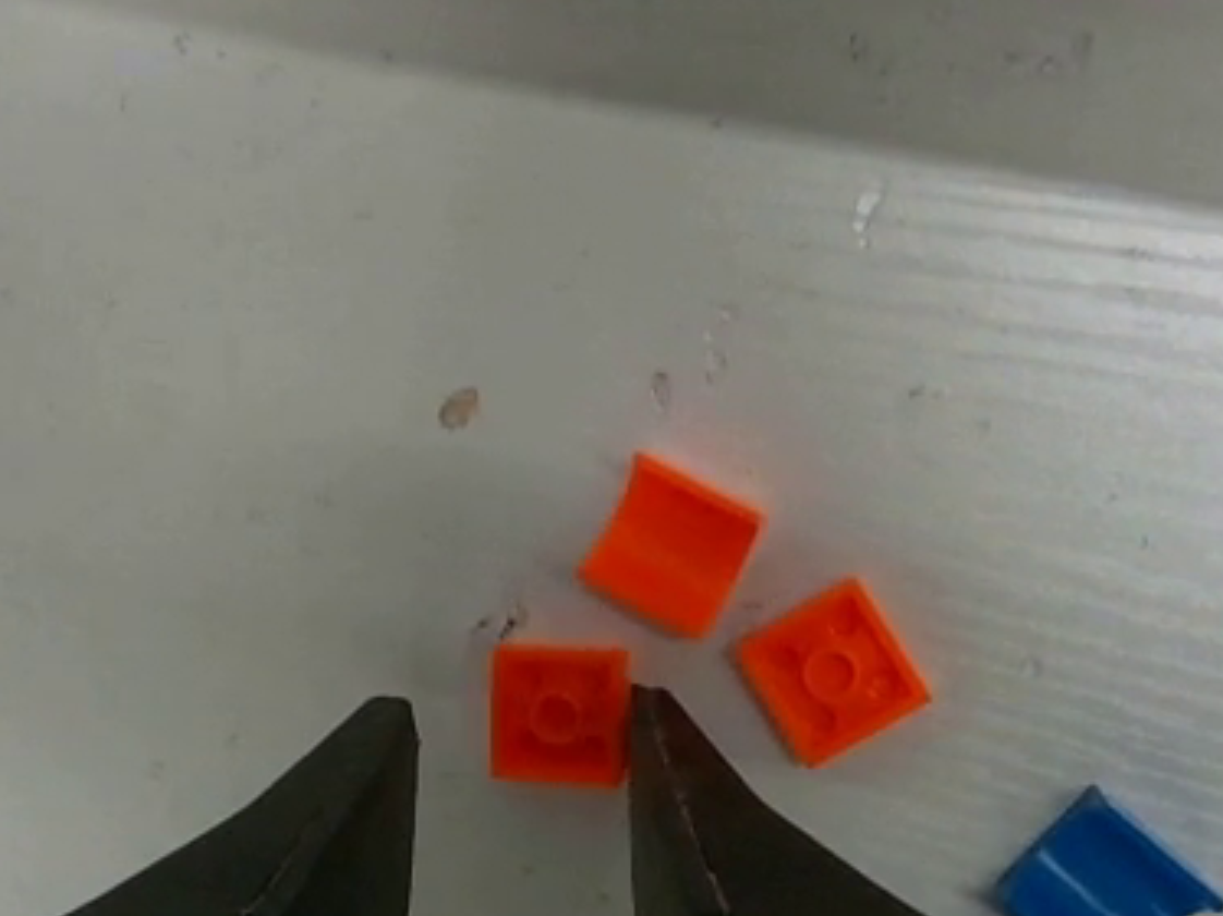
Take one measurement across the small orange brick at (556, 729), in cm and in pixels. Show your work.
Actual size: about 1.6 cm
Edges: (554, 782), (560, 648)
Size in the image = sqrt((560 - 554)^2 + (782 - 648)^2) = 134 px
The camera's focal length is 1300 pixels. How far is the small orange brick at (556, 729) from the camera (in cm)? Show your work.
Depth = focal length * actual size / size in the image = 1300 * 1.6 / 134 = 15.5 cm
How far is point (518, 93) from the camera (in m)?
0.15
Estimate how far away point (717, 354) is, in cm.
14.8
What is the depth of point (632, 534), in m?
0.15
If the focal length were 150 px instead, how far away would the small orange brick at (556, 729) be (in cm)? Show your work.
Depth = focal length * actual size / size in the image = 150 * 1.6 / 134 = 1.8 cm
